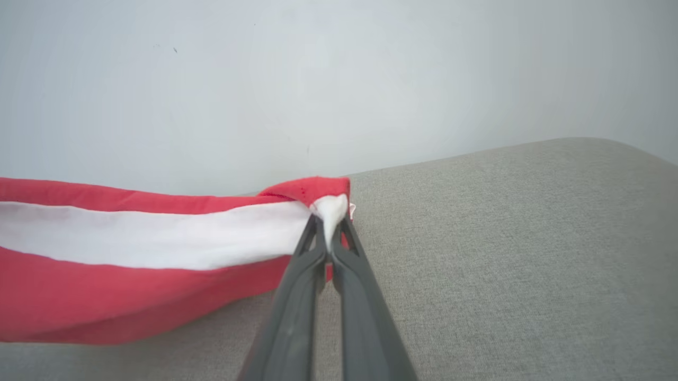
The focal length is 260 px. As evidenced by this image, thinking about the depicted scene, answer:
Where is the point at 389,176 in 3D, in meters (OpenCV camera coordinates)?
(0.073, -0.048, 0.376)

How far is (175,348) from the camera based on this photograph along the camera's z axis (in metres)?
0.210

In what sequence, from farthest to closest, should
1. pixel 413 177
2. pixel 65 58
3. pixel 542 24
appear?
pixel 65 58 → pixel 542 24 → pixel 413 177

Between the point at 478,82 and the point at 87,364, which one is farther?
the point at 478,82

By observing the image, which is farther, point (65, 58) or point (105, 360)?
point (65, 58)

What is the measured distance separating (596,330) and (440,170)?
0.240 m

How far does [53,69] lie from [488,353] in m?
0.877

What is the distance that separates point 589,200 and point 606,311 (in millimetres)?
133

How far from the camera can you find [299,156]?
563 mm

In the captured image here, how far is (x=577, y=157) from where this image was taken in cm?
31.4

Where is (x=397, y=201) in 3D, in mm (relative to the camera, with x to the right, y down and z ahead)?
(69, -10, 306)

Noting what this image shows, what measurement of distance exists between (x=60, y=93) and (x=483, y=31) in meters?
0.864

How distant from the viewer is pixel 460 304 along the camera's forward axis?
0.606ft

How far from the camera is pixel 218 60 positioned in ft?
1.580

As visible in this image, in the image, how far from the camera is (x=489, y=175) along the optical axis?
313mm

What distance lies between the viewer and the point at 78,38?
0.482m

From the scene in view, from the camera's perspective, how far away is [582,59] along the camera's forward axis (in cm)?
41.8
